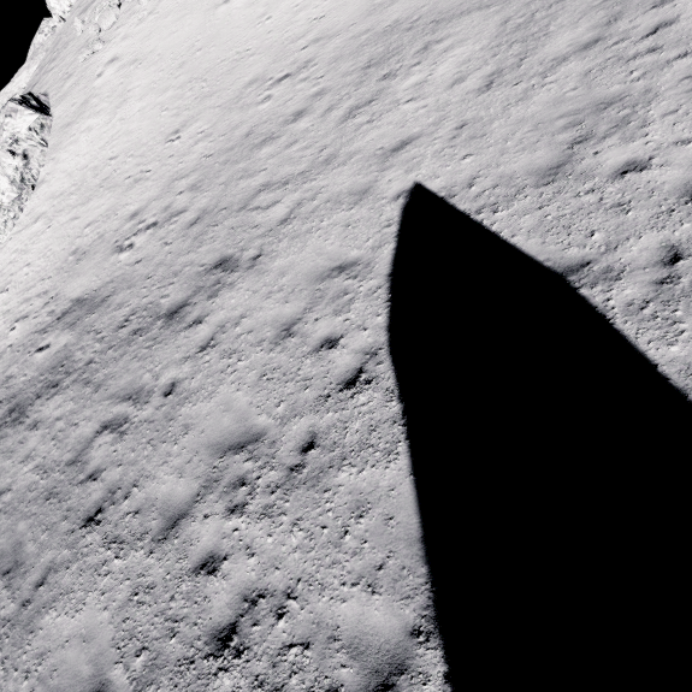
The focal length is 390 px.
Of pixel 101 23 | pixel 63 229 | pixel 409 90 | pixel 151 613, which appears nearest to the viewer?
pixel 151 613

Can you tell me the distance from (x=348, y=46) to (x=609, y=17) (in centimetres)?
841

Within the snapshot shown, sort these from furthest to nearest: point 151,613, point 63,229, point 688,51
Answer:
1. point 63,229
2. point 688,51
3. point 151,613

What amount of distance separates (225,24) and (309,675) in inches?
958

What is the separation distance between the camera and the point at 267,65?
1591cm

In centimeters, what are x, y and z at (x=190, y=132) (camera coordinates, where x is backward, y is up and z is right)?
(-1609, 887, -652)

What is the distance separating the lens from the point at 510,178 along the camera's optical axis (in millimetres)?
7717

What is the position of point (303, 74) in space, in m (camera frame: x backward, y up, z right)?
(-14.47, 10.04, -1.60)

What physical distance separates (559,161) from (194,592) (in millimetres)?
9569

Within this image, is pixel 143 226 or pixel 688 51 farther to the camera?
pixel 143 226

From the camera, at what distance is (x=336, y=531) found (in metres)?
5.22

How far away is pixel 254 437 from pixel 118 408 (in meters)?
4.50

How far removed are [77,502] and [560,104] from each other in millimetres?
13009

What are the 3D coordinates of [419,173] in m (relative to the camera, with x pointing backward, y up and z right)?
(-9.08, 3.96, 1.67)

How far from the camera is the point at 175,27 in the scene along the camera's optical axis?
20416 mm

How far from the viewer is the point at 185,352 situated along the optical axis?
9116 millimetres

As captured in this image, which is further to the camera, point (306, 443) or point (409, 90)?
point (409, 90)

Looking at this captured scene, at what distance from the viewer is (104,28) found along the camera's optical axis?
912 inches

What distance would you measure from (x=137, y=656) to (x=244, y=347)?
5403mm

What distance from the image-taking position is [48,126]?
2228 cm

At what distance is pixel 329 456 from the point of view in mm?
5963

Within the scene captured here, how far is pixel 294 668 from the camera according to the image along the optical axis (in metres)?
4.46

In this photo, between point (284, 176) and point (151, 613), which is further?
point (284, 176)
